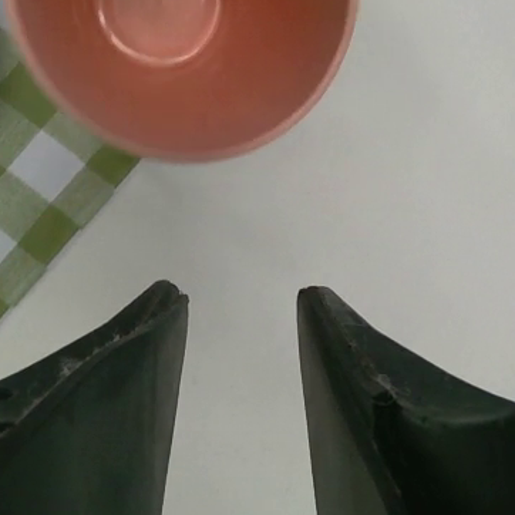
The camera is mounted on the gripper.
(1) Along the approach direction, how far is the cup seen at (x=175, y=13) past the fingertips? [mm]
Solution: 154 millimeters
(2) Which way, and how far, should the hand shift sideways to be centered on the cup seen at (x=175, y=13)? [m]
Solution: Left 0.032 meters
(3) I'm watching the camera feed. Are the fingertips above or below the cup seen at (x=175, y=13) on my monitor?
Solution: Below
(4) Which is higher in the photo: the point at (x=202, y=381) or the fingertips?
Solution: The fingertips
